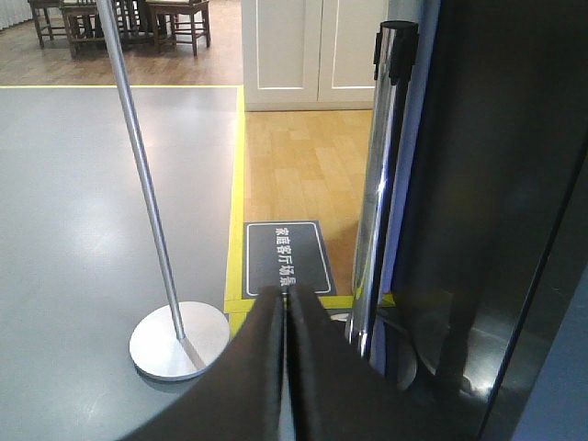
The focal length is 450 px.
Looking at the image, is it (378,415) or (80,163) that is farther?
(80,163)

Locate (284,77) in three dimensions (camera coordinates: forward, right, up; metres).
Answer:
(2.880, 0.016, 0.789)

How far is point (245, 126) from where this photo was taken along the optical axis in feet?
8.944

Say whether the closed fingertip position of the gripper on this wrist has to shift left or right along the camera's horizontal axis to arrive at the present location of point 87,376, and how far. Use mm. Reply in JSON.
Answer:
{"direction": "left", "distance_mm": 480}

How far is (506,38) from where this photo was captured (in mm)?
738

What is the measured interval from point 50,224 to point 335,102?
1879mm

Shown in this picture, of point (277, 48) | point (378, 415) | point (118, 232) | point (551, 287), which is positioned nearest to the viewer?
point (378, 415)

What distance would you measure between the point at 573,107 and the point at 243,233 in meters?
1.284

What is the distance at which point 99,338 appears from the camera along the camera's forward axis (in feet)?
4.099

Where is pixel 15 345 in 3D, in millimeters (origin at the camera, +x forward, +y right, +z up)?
(1236, -714, -384)

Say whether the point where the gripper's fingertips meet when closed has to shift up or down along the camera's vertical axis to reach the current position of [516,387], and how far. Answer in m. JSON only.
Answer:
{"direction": "down", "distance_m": 0.265}

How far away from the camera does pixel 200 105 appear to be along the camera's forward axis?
9.940 feet

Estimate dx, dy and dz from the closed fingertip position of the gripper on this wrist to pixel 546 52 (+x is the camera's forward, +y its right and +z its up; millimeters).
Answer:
(519, 368, 239)

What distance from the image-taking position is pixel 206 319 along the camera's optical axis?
4.148 feet

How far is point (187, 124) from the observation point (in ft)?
8.929

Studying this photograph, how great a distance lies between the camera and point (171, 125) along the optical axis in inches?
107.11

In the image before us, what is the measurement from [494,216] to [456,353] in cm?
34.3

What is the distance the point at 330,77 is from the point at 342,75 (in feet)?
0.251

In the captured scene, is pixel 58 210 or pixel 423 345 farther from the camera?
pixel 58 210

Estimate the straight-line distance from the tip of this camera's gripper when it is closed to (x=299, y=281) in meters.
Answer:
1.395

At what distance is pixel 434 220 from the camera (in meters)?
1.060

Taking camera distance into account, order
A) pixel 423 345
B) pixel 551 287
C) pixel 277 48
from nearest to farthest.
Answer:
pixel 551 287, pixel 423 345, pixel 277 48

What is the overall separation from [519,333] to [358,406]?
0.770 m

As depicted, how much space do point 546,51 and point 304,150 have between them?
1805 millimetres

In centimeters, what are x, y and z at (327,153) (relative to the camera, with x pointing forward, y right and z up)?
(237.5, 23.8, 25.4)

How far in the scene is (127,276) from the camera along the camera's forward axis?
1.486 meters

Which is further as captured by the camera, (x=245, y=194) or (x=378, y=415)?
(x=245, y=194)
